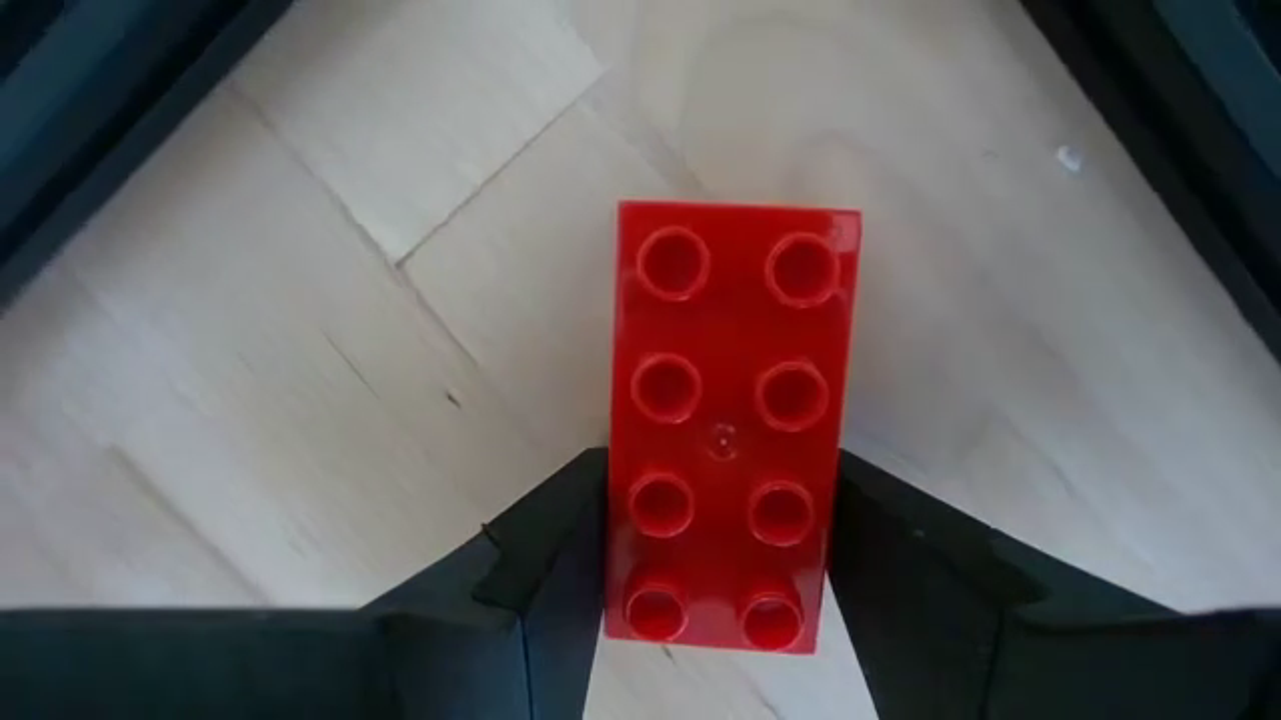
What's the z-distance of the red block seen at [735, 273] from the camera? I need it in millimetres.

80 millimetres

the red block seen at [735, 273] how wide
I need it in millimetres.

30 millimetres

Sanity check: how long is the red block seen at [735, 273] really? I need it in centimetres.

6.1 centimetres

